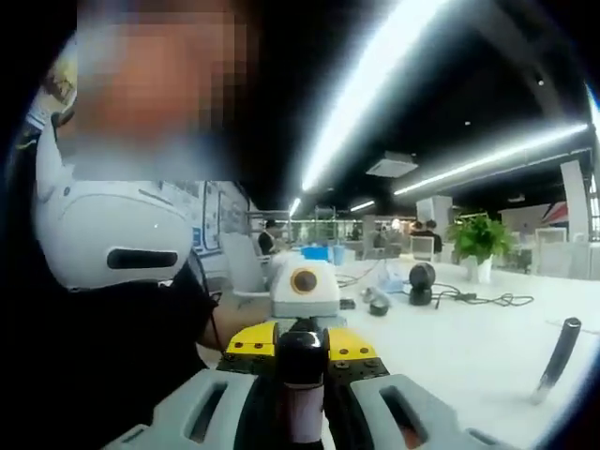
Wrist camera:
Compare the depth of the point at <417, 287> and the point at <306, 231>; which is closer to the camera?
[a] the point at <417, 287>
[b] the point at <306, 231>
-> [a]
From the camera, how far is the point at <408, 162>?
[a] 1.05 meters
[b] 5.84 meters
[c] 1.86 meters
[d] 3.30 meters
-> [d]
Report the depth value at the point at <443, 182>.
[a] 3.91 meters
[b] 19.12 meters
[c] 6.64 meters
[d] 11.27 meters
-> [a]
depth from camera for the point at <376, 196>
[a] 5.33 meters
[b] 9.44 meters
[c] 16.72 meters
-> [a]
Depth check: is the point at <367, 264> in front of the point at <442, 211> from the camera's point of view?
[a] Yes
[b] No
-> [a]
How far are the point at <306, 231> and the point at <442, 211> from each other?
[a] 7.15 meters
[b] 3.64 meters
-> [b]
